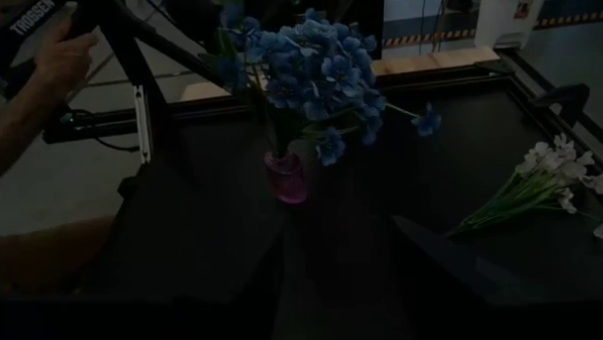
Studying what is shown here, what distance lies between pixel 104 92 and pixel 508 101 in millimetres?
3101

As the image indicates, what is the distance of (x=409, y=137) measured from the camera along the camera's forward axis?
1.896 feet

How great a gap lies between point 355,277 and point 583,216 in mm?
316

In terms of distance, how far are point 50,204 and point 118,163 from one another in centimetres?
40.8

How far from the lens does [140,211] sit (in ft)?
1.754

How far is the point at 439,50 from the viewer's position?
2.560 m

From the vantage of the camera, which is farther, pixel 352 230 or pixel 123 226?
pixel 123 226

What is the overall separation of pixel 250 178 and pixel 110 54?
146.95 inches

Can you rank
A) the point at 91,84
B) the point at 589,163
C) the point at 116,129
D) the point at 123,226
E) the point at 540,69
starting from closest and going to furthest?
the point at 589,163, the point at 123,226, the point at 116,129, the point at 540,69, the point at 91,84

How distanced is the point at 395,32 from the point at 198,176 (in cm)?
280.7

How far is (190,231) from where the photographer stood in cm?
49.1

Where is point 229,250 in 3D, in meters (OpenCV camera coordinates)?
(-0.102, 0.114, 0.456)

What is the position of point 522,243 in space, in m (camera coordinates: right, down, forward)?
(0.282, 0.094, 0.399)

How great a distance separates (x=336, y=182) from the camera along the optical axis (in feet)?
1.720

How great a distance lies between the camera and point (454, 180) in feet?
1.606

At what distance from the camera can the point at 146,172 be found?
0.606 meters

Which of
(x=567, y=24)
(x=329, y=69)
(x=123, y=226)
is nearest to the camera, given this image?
(x=329, y=69)

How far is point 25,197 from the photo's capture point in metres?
1.887

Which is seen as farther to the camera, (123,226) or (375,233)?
(123,226)

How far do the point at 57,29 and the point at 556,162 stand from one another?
791 millimetres

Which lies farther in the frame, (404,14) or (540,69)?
(404,14)

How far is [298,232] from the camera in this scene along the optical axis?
463mm

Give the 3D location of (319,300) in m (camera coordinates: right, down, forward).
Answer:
(0.022, 0.158, 0.386)
